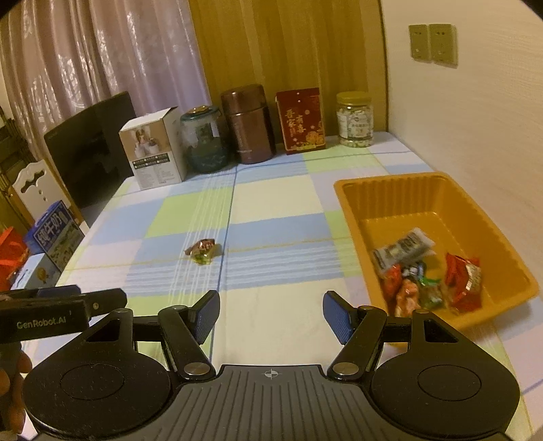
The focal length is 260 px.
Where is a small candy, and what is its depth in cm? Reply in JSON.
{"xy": [204, 250], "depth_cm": 39.1}
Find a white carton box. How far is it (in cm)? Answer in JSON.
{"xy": [149, 138], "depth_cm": 54.3}
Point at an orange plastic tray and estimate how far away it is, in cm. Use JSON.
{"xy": [383, 207], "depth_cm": 38.6}
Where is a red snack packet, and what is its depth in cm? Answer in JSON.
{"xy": [462, 276], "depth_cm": 23.2}
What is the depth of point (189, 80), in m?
1.239
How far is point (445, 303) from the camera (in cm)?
24.6
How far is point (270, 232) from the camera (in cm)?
42.0
